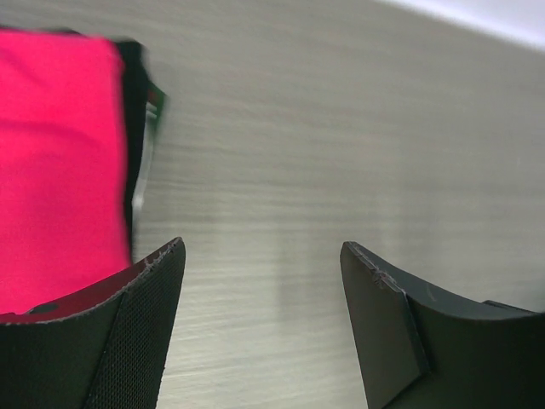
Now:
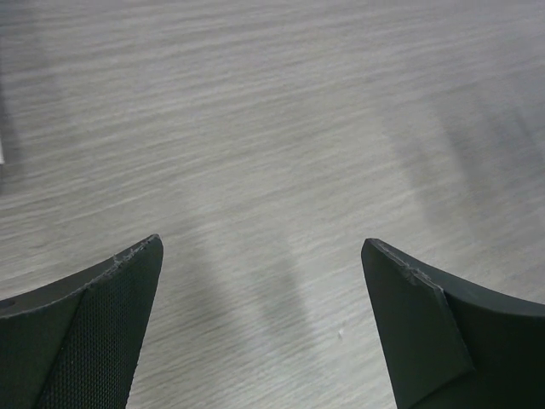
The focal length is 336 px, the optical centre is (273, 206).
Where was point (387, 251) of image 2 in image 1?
on the gripper
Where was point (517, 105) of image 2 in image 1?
hidden
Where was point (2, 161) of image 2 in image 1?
hidden
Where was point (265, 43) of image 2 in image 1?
[320, 241]
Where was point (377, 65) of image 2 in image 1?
hidden
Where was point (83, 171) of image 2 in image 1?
hidden
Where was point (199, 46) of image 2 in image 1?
[276, 232]
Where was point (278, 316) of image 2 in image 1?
out of view
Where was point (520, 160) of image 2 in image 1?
hidden
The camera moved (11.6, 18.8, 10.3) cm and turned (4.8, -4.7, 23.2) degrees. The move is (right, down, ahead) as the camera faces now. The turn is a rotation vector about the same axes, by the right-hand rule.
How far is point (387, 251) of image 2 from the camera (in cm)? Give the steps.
In image 1: it moves with the camera, so can't triangulate
Depth: about 12.4 cm
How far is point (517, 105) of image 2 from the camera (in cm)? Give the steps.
In image 1: hidden, so can't triangulate
Depth: about 34.1 cm
